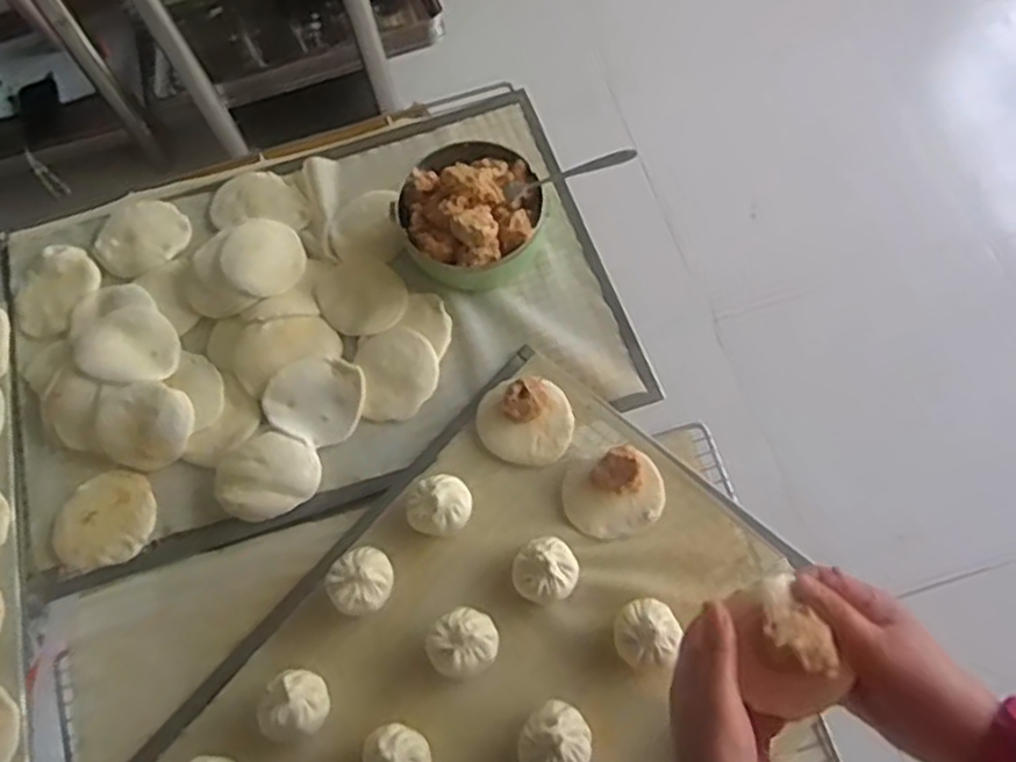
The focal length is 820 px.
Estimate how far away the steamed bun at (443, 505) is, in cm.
71.1
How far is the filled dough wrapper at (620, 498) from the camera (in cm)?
71.1
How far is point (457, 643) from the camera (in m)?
0.645
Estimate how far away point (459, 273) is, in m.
0.774
